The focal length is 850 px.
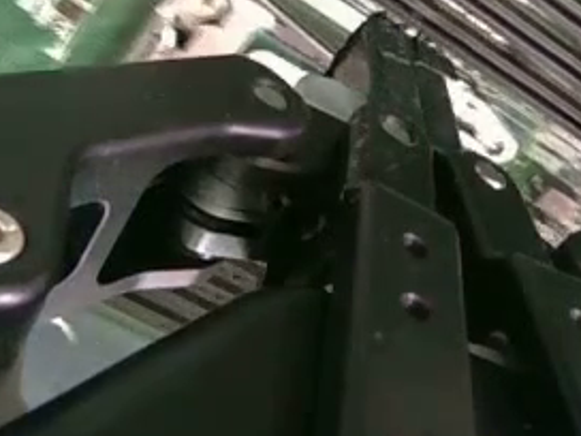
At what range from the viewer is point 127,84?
0.318 feet

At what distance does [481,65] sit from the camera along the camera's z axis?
0.19m

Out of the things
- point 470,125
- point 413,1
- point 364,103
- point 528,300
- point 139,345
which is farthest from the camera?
point 139,345

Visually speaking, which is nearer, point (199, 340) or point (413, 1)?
point (199, 340)

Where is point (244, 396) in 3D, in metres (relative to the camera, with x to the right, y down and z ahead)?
(-0.004, 0.015, 0.074)

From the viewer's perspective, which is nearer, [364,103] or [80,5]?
[364,103]

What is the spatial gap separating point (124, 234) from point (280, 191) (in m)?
0.02

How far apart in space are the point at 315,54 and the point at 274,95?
87mm

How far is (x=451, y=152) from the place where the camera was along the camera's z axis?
4.91 inches

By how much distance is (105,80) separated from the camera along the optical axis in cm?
9.6

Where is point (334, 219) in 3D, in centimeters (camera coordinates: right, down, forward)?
(0.5, 0.0, 10.1)

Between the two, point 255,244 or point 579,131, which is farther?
point 579,131

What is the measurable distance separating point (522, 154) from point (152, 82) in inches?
5.37

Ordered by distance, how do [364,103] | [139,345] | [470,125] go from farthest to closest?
[139,345] → [470,125] → [364,103]

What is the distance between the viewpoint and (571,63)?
0.624 ft

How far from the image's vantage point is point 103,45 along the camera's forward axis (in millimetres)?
202

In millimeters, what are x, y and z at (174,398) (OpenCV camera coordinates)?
(-9, 14, 71)

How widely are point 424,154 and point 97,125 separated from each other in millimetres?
48

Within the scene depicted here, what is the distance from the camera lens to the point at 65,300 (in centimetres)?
9.6

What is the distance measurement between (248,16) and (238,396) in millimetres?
127

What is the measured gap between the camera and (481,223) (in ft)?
0.36

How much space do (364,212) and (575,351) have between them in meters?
0.03

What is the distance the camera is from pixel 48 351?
24.8cm
